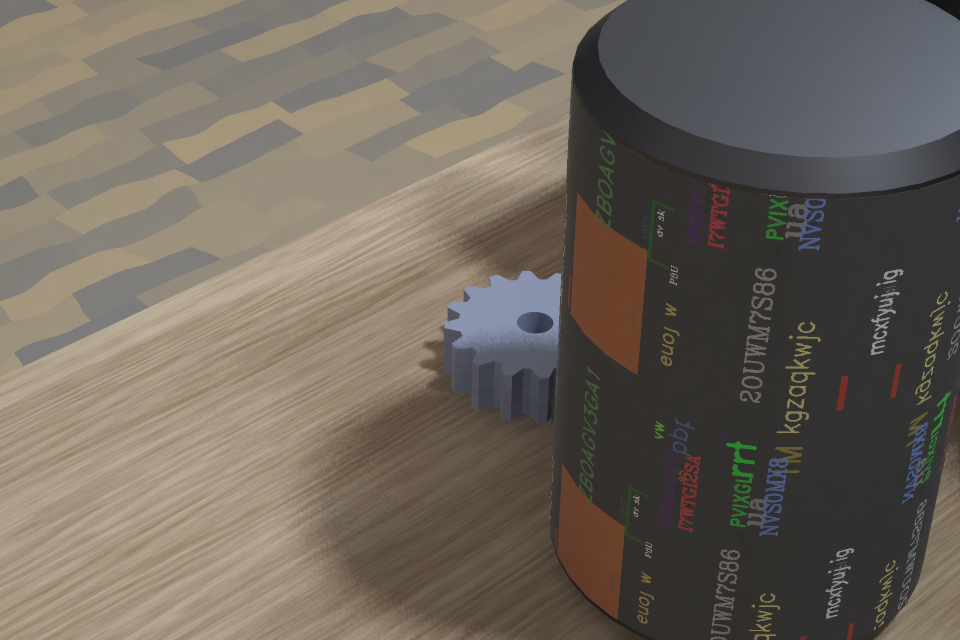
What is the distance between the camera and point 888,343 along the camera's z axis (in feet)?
1.044

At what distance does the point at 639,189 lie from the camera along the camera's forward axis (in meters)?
0.311

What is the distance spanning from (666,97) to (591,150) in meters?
0.016

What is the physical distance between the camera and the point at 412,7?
2282 millimetres

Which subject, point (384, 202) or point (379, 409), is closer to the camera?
point (379, 409)

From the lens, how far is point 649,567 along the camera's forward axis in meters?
0.352

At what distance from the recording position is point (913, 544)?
14.13 inches

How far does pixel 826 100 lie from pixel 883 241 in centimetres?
2.6

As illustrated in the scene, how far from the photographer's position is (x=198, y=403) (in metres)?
0.423

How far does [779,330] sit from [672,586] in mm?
62

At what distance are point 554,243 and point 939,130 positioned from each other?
0.179 metres

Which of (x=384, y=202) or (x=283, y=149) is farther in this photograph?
(x=283, y=149)

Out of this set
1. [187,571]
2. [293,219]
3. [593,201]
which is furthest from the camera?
[293,219]

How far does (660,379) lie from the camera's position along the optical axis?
327 millimetres

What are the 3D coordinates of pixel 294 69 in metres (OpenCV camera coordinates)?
(-0.206, -0.278, 2.156)

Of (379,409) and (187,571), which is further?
(379,409)

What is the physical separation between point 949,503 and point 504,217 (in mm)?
139

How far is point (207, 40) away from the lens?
2.207 metres

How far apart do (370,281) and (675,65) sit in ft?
0.509

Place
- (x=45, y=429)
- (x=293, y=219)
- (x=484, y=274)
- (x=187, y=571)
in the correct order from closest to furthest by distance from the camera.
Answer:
1. (x=187, y=571)
2. (x=45, y=429)
3. (x=484, y=274)
4. (x=293, y=219)

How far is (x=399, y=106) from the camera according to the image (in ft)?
6.871

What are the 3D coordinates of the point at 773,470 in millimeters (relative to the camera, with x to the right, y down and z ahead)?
(50, 26, 330)

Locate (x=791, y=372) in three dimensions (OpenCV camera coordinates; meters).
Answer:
(0.051, 0.009, 0.318)
